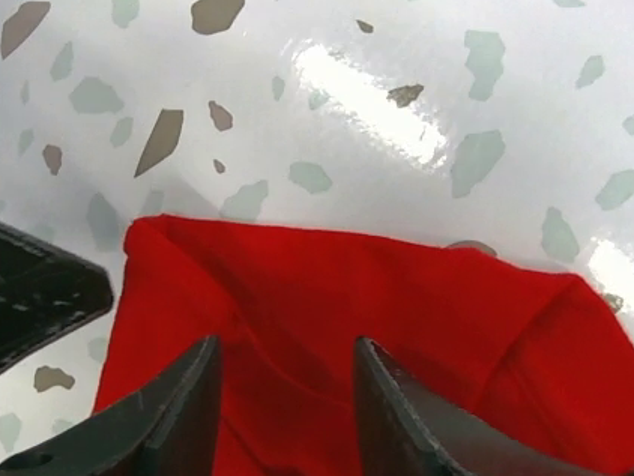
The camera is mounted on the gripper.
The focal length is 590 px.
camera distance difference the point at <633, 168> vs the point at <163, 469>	7.5 cm.
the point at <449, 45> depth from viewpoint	16.7 cm.
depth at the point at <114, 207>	20.1 cm.
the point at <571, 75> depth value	15.7 cm.
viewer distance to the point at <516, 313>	14.9 cm.
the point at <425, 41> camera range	16.9 cm.
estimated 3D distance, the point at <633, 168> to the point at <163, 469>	13.4 cm.
